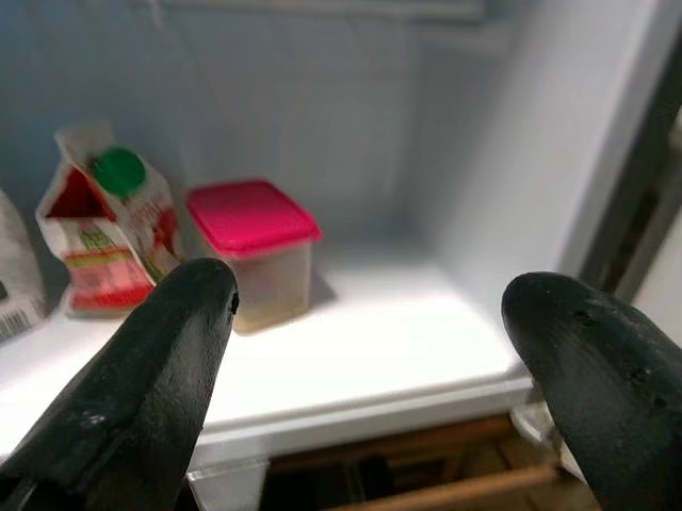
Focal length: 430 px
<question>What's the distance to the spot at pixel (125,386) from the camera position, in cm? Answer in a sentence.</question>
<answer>From where the picture was taken, the spot at pixel (125,386) is about 5.8 cm away.</answer>
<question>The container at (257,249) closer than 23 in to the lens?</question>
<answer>yes</answer>
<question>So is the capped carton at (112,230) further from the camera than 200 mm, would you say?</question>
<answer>yes</answer>
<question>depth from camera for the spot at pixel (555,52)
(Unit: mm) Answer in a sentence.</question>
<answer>From the lens, the spot at pixel (555,52) is about 212 mm away.</answer>
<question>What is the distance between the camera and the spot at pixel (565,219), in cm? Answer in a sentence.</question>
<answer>The spot at pixel (565,219) appears at a camera distance of 21.9 cm.</answer>
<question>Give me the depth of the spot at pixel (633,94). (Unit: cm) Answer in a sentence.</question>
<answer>The spot at pixel (633,94) lies at roughly 17.9 cm from the camera.</answer>
